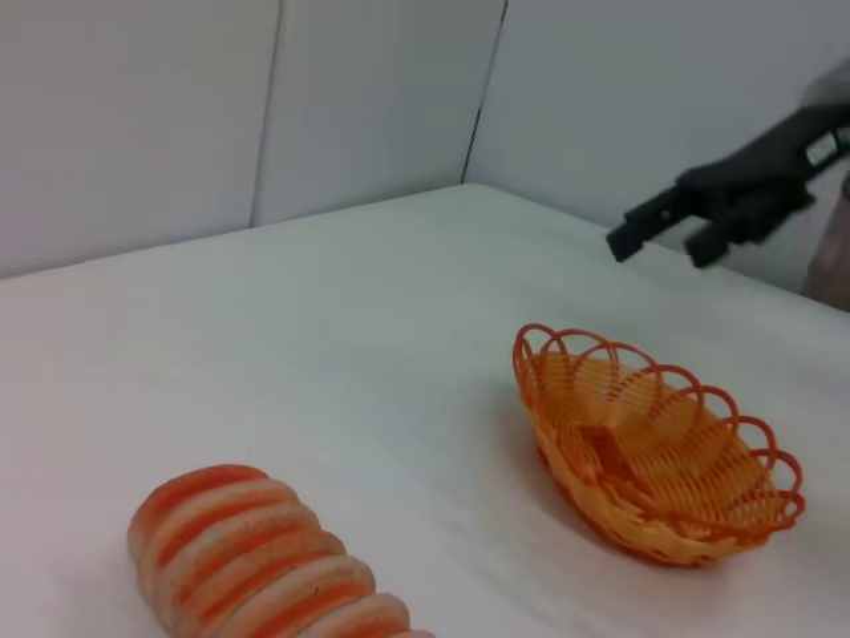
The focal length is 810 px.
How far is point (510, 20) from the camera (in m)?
0.863
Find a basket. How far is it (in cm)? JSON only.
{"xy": [642, 445], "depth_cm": 42.3}
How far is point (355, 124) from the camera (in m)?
0.693
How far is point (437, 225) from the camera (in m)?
0.742
